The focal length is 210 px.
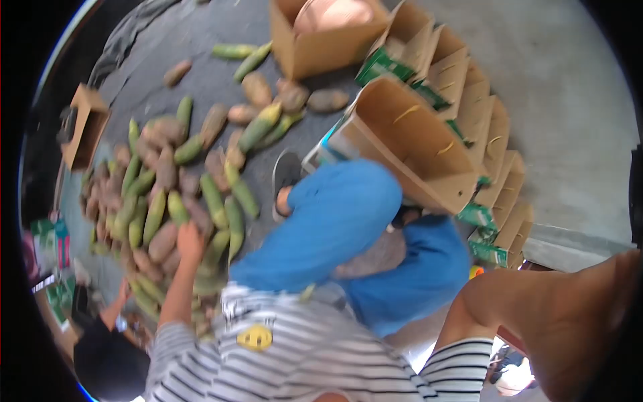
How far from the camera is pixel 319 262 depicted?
31.4cm

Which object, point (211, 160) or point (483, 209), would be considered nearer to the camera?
point (211, 160)

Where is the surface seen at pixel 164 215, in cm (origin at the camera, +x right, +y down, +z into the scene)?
(-57.6, 6.6, 52.9)

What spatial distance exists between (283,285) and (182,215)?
47.1 cm

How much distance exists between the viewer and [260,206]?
2.277 ft

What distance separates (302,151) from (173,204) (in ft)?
1.629

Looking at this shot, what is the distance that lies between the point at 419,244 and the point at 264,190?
0.526 m

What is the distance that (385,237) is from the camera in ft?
2.562

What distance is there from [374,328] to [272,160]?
60.8 centimetres

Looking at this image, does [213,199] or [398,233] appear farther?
[398,233]

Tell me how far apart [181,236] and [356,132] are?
51.6cm

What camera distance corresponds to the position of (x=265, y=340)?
7.96 inches

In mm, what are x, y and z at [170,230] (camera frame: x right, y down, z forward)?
(-537, 113, 518)

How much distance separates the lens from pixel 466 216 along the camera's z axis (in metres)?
0.784

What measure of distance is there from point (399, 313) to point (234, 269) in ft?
1.245

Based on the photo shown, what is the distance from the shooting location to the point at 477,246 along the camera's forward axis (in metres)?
0.846

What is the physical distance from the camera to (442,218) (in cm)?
54.7

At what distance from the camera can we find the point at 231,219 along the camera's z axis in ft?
2.119

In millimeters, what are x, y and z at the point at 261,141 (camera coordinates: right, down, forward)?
(-231, -179, 621)

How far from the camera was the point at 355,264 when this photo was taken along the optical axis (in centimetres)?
76.8
